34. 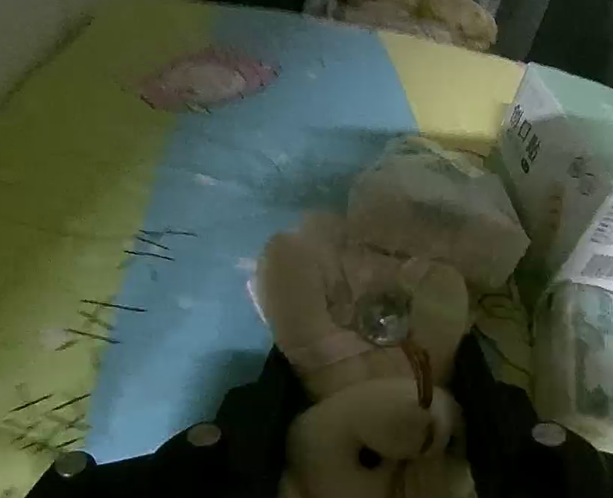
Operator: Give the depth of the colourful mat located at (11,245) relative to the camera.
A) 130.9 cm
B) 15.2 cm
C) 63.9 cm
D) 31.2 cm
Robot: B
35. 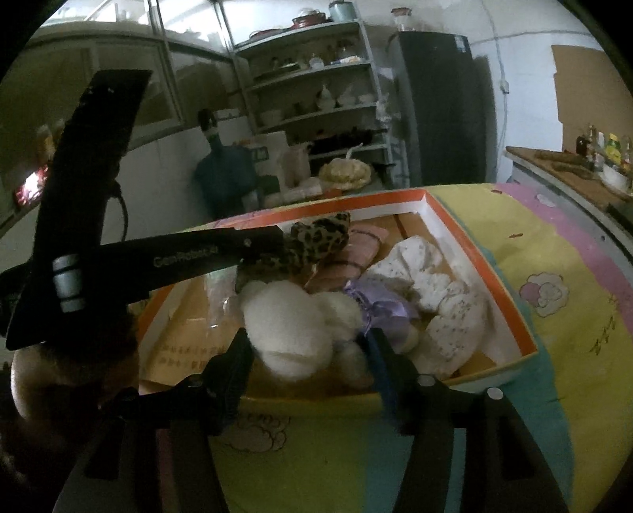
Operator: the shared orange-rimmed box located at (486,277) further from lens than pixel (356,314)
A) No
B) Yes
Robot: B
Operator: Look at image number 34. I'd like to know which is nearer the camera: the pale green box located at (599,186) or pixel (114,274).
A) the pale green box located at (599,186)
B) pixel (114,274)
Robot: A
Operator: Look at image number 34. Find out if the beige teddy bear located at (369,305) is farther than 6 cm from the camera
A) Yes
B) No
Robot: A
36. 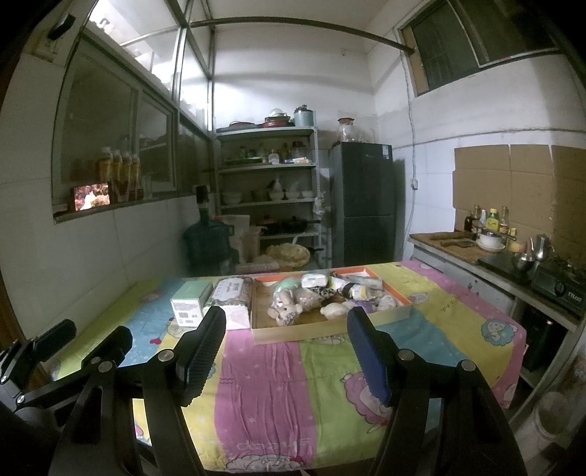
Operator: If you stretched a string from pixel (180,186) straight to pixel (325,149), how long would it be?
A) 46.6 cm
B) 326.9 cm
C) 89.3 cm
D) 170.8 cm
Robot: D
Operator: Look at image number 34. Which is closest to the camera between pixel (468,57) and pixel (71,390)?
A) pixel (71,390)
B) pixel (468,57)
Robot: A
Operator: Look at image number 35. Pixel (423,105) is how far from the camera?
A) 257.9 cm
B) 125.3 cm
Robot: B
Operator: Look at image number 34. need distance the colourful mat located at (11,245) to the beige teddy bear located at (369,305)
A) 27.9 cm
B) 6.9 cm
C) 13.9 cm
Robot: C
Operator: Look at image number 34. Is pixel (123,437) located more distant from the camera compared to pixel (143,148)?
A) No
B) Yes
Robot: A
